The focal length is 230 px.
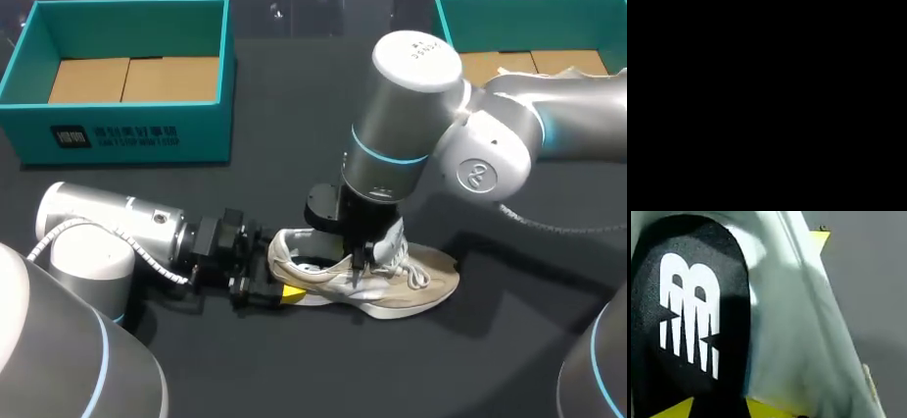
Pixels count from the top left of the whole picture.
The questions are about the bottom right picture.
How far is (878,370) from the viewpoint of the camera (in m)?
0.146

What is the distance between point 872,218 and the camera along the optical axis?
16.6 cm

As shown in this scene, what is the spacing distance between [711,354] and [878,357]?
0.115 meters

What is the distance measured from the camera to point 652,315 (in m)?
0.095

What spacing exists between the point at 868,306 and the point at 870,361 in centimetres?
3.8

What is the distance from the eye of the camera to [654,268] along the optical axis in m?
0.093

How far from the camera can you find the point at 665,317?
0.321 feet

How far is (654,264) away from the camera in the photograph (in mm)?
93

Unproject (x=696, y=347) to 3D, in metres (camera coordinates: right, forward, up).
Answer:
(-0.034, 0.103, -0.016)

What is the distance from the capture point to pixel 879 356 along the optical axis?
0.147 m

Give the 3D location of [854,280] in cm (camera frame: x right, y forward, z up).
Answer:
(6.2, 15.4, 2.4)

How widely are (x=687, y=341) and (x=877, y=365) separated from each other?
0.126 m

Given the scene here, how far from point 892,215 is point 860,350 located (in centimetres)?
12.4

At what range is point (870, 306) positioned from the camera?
15.2cm
